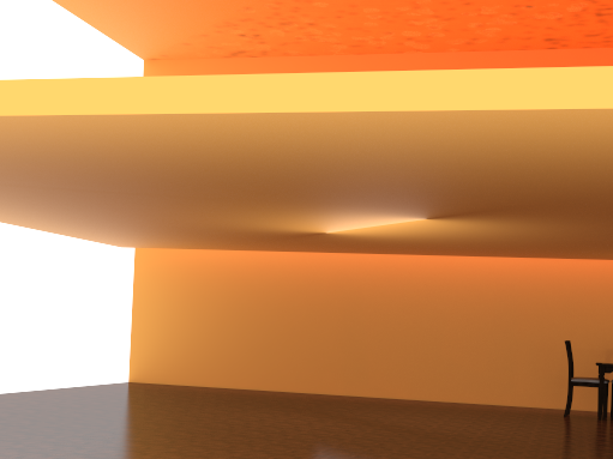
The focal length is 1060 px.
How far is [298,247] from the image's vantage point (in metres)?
12.1

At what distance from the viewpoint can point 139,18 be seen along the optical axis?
39.7ft

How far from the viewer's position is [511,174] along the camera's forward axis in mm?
6060

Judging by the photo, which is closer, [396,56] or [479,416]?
[479,416]

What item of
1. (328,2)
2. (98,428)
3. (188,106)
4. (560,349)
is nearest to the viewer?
(188,106)

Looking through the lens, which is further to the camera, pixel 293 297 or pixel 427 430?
pixel 293 297

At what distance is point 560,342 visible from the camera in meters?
12.4

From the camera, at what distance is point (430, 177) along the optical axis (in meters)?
6.32

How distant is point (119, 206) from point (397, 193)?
2610 millimetres

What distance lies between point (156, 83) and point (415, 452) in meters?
3.43

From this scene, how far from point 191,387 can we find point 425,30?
5084 millimetres

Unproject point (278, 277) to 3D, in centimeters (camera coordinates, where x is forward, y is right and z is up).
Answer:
(1325, -34, -60)

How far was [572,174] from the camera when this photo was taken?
5967mm

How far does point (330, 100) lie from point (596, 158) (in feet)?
5.34

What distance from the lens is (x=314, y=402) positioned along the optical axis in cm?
1152

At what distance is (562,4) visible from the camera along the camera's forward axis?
11.0 meters

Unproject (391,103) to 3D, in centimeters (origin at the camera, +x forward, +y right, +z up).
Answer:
(449, 35, 52)

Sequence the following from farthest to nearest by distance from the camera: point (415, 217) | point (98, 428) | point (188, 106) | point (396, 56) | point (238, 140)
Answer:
point (396, 56)
point (415, 217)
point (98, 428)
point (238, 140)
point (188, 106)

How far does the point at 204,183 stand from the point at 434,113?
2.79 meters

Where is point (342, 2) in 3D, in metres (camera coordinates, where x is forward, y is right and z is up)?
(11.28, 0.37, 2.34)

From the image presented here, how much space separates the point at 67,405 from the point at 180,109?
17.9 feet

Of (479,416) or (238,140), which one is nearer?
(238,140)

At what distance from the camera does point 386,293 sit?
12.9 metres
